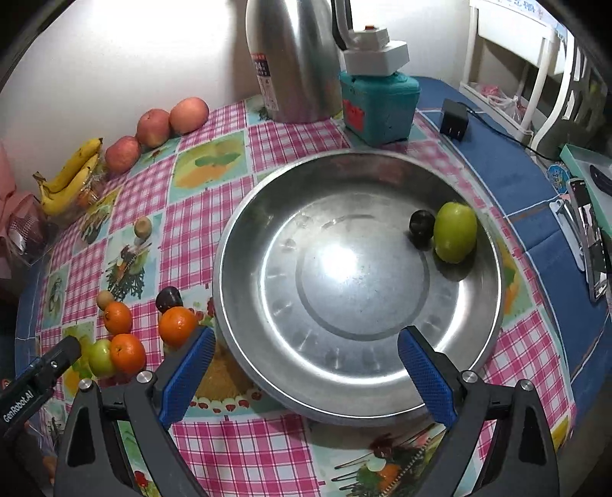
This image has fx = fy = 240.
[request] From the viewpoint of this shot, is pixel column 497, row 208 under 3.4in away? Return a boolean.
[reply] false
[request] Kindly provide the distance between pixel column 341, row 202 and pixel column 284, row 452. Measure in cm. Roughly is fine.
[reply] Between pixel column 341, row 202 and pixel column 284, row 452, the distance is 22cm.
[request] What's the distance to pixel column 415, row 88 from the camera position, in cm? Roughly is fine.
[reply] Along the camera's viewing axis, pixel column 415, row 88 is 19cm out.
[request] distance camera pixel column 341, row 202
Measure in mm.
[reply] The range from the camera to pixel column 341, row 202 is 222mm.
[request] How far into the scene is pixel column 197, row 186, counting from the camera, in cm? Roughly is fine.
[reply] Along the camera's viewing axis, pixel column 197, row 186 is 27cm out.
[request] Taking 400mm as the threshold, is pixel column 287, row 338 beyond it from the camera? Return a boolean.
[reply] false
